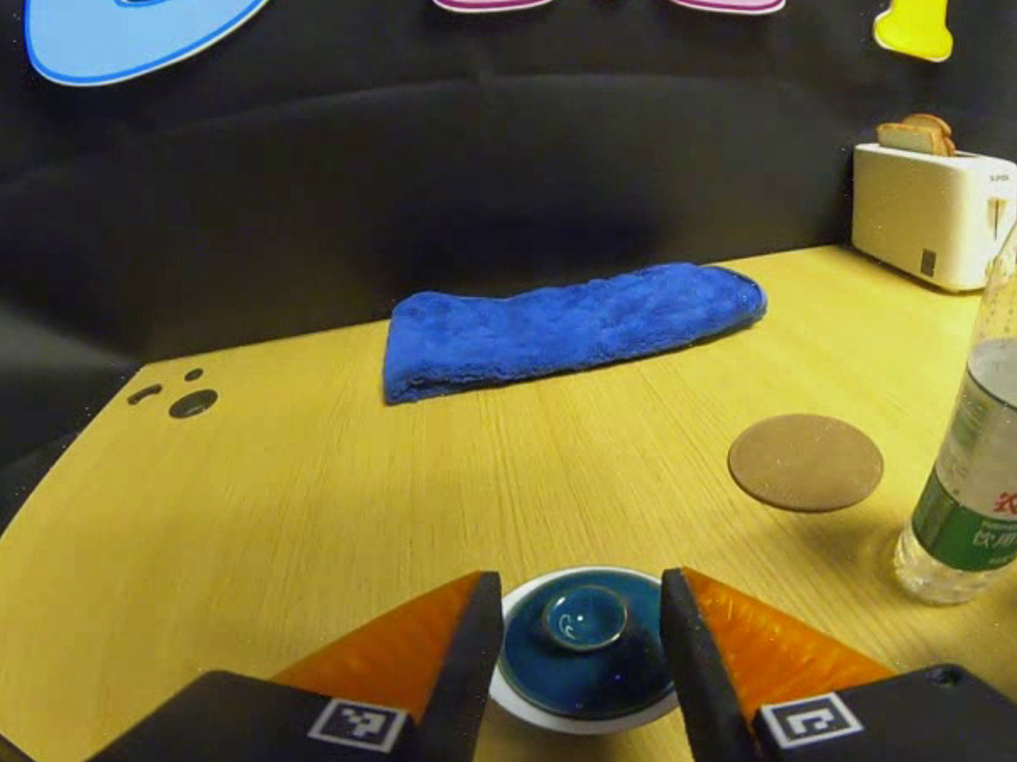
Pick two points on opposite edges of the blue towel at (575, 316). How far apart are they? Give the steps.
Actual size ≈ 34.0 cm
Edges: (386, 352), (753, 284)
Apparent size = √((753 − 386)² + (352 − 284)²) = 373 px
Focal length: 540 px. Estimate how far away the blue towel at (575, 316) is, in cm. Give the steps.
Distance = focal length × actual size / apparent size = 540 × 34.0 / 373 = 49.2 cm
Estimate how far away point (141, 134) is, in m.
0.347
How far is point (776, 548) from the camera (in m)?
0.228
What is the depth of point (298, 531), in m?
0.270
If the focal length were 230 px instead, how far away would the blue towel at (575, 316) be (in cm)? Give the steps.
Distance = focal length × actual size / apparent size = 230 × 34.0 / 373 = 21.0 cm
